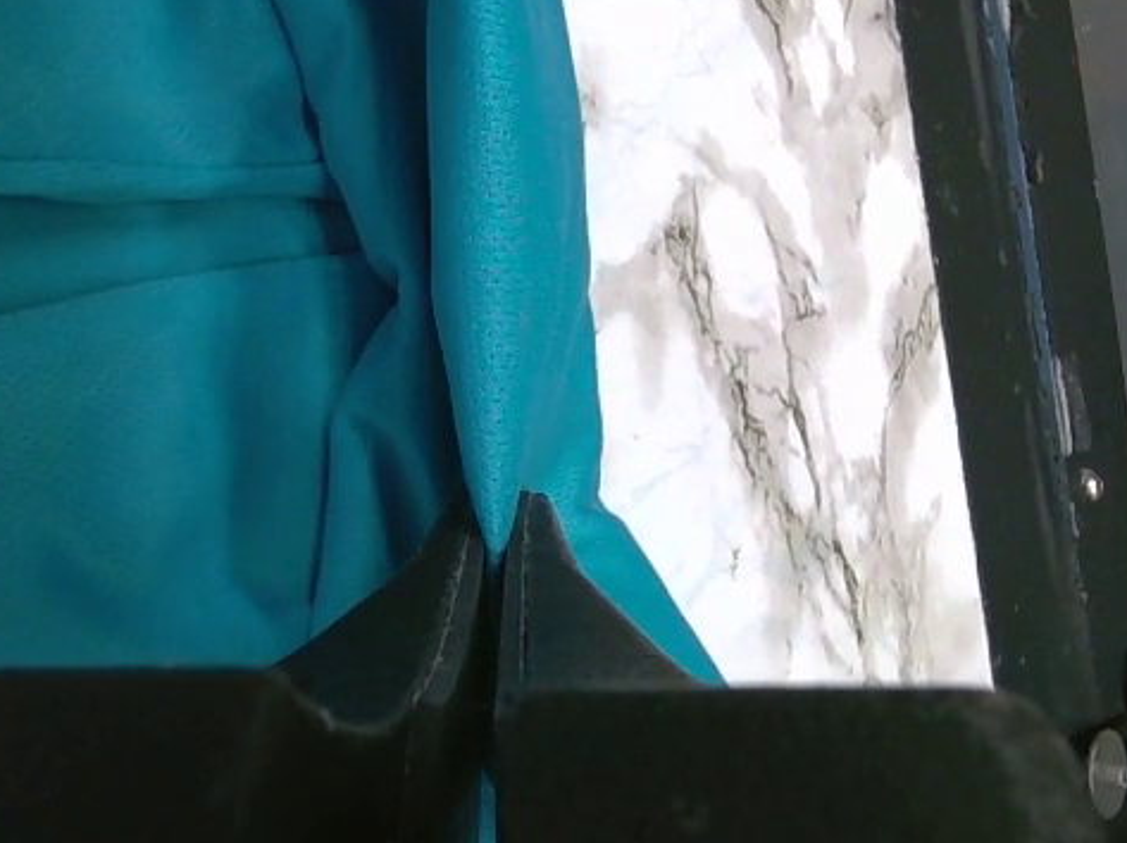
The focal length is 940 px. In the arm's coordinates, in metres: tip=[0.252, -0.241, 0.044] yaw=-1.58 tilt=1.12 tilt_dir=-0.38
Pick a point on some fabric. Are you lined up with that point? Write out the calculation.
Fabric: at (182, 184)
Going straight down, the gripper lands at: (426, 517)
Gap right in the image ≈ -0.047 m
Gap up in the image ≈ 0.051 m
Image right, in the arm's axes = (cos(yaw), sin(yaw)) = (cos(-1.58), sin(-1.58)) = (-0.009, -1.000)
Image up, in the arm's axes = (-sin(yaw), cos(yaw)) = (1.000, -0.009)
Move = gap right × image right + gap up × image up = -0.047 × (-0.009, -1.000) + 0.051 × (1.000, -0.009) = (0.051, 0.047) m
Goal = tip + move = (0.252, -0.241) + (0.051, 0.047) = (0.303, -0.194) m
Distance to move = √(0.051² + 0.047²) = 0.069 m
Lined up (within 0.02 m)? 0.069 ≥ 0.02, so no
